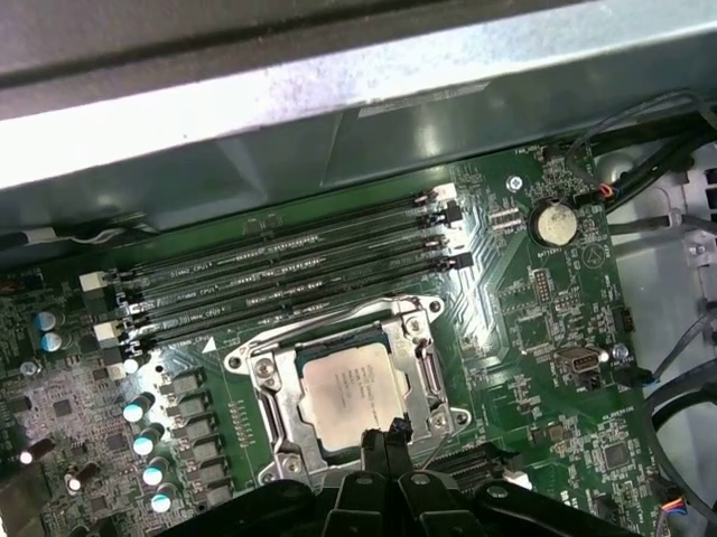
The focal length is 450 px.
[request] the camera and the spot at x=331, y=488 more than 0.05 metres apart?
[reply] Yes
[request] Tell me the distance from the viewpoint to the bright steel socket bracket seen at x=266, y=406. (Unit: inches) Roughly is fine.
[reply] 8 inches
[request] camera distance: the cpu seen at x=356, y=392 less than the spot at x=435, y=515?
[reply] No
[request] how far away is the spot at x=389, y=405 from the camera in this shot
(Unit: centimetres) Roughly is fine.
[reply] 20 centimetres
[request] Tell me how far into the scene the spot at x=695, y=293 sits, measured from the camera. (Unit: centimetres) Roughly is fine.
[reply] 24 centimetres
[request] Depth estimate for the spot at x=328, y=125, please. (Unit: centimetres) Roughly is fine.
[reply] 10 centimetres
